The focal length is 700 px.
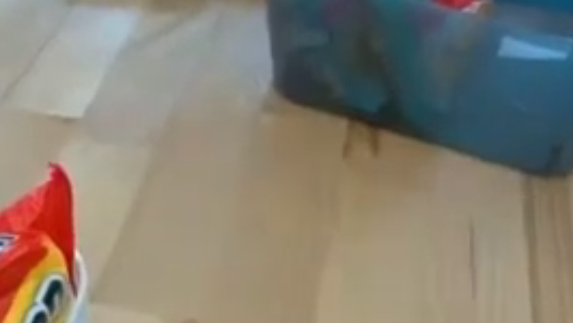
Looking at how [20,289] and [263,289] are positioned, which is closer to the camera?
[20,289]

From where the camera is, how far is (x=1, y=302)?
0.162 metres

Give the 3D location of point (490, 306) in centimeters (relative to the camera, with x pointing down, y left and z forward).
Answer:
(6.5, -9.1, 30.1)

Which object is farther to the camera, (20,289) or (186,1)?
(186,1)

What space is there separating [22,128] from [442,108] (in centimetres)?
21.9

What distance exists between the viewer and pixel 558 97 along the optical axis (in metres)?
0.333

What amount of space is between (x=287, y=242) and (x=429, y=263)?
0.219 ft

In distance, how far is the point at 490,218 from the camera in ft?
1.121

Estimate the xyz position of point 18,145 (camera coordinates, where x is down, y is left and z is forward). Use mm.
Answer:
(-7, 136, 364)

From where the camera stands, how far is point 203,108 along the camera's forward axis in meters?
0.393

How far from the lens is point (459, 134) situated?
0.368 m

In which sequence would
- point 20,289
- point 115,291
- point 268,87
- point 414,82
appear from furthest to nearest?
point 268,87 → point 414,82 → point 115,291 → point 20,289

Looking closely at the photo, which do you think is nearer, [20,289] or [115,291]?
[20,289]

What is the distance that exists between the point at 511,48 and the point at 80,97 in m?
0.228

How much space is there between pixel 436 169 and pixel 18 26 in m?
0.268

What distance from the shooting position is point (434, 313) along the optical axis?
0.297 metres

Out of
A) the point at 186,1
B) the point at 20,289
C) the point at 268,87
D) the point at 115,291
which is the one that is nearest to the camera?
the point at 20,289

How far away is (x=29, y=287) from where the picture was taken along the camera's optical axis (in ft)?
0.551

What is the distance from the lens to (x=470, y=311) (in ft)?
0.978

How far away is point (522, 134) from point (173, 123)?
0.183 metres

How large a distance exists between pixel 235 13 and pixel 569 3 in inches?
8.44

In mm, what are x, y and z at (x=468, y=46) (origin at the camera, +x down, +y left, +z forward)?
(-54, -87, 336)

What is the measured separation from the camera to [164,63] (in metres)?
0.422
